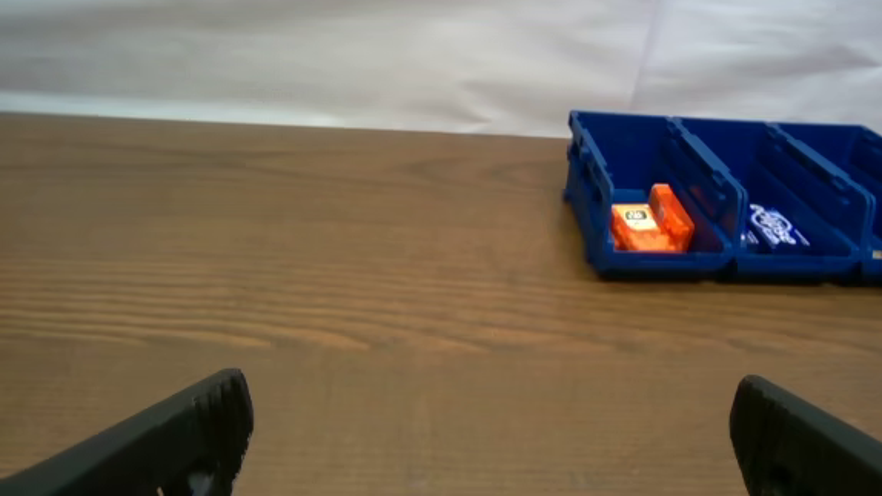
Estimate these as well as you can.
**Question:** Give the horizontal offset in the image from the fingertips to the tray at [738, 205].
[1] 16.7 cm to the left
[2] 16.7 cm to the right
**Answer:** [2]

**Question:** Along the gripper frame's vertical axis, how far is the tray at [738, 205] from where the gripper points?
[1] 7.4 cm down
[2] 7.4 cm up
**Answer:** [1]

